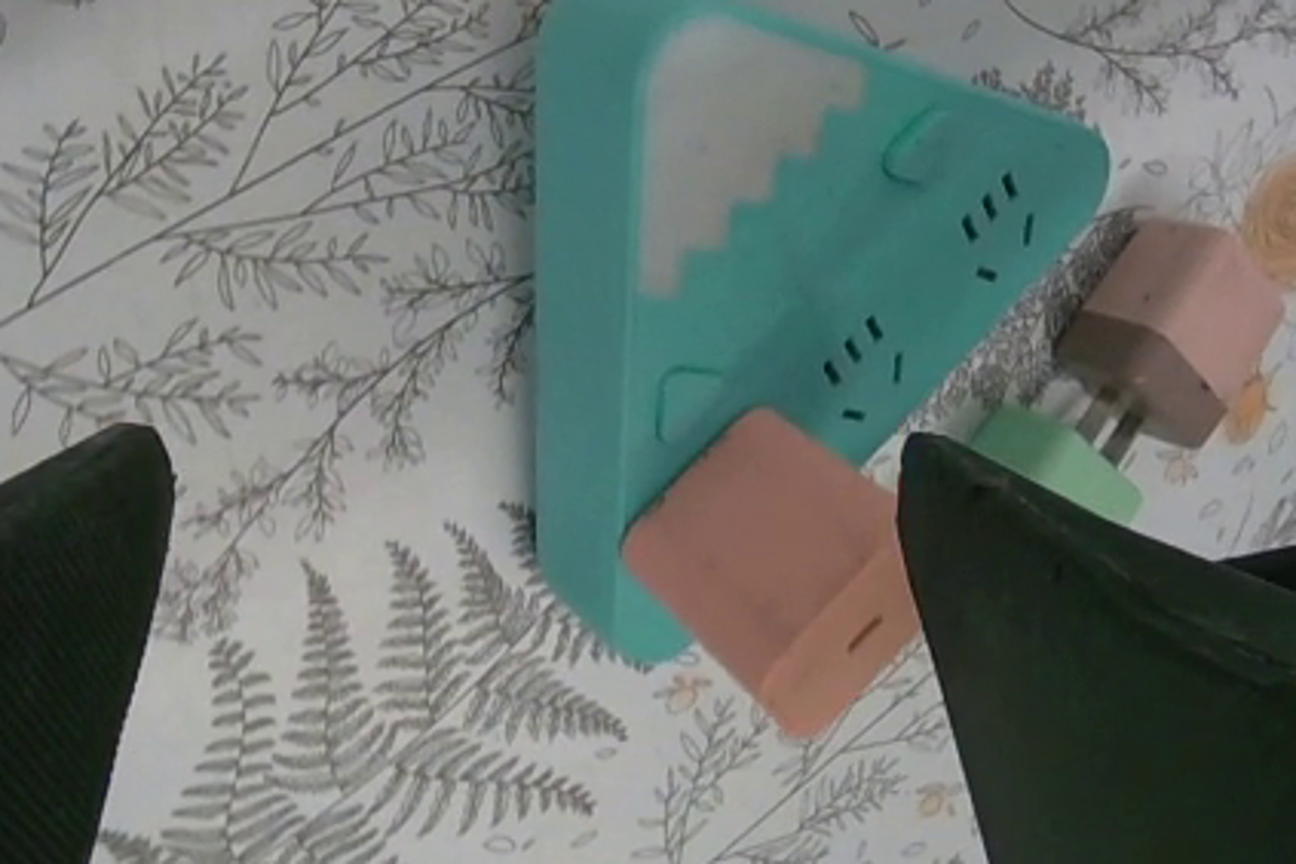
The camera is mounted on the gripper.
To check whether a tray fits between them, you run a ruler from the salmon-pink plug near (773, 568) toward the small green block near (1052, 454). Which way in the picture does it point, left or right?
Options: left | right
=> right
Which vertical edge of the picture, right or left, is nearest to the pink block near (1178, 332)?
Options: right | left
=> right
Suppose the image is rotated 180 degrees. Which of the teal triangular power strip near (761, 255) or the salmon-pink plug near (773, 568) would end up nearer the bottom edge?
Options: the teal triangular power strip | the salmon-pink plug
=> the teal triangular power strip
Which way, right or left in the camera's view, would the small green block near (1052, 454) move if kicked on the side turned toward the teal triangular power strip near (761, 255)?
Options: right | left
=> right
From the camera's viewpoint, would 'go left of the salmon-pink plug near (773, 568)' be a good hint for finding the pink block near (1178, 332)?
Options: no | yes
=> no
